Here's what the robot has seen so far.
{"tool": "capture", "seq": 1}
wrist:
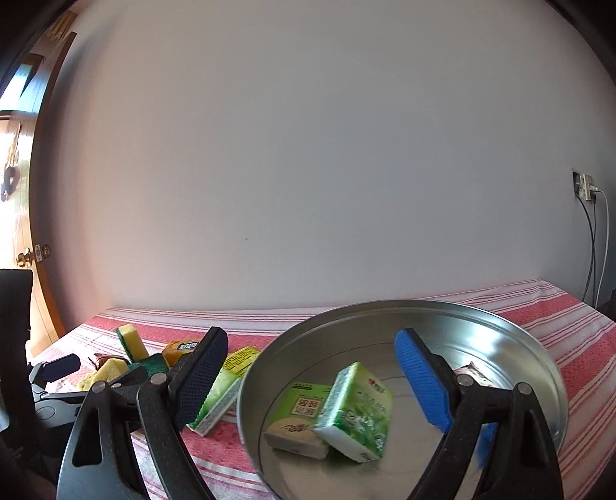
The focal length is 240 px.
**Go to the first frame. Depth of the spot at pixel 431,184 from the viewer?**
about 369 millimeters

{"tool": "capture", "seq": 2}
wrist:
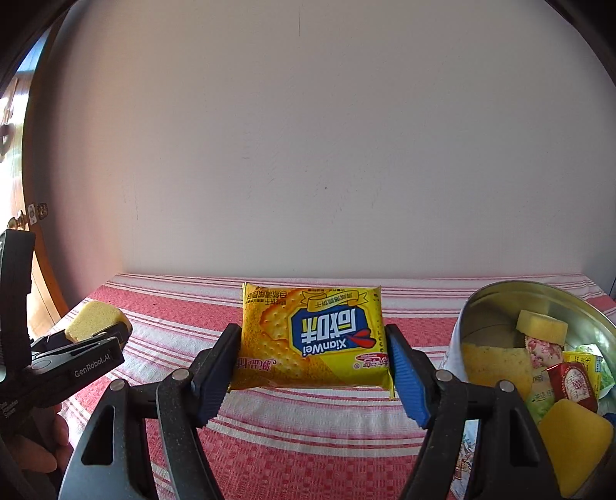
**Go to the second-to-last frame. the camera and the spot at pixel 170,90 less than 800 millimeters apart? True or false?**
true

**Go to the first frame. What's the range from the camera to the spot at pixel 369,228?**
about 401 millimeters

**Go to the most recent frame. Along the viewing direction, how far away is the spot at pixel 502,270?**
about 324 millimeters

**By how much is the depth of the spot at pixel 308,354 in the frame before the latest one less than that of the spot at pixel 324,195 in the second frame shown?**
65 millimeters

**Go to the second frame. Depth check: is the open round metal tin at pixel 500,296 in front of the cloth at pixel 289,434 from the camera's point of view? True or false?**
false

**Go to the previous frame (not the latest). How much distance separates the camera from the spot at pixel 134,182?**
about 408 millimeters

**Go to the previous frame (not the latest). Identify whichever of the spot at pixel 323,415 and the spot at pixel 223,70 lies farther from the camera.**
the spot at pixel 223,70

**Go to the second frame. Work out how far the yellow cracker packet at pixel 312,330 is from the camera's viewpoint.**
about 101 millimeters

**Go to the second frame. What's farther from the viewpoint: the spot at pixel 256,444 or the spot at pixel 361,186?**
the spot at pixel 361,186

